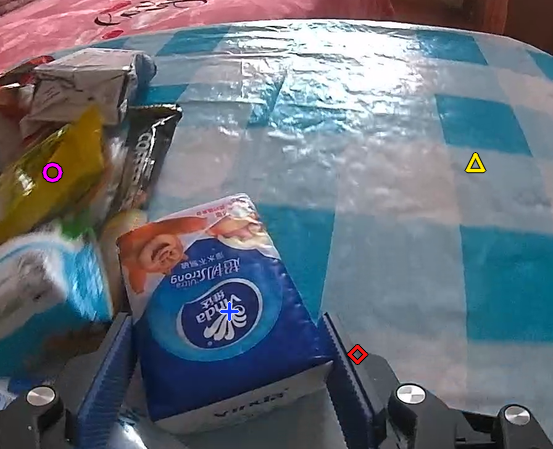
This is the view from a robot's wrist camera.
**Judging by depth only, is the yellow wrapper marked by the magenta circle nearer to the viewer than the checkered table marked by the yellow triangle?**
Yes.

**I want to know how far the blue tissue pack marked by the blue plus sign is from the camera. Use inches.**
About 4.2 inches from the camera.

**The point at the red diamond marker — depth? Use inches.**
Close to 3.7 inches.

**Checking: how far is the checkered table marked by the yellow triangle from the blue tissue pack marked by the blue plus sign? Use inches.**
About 6.0 inches.

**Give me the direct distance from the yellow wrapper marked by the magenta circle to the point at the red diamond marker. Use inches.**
Around 5.5 inches, point to point.

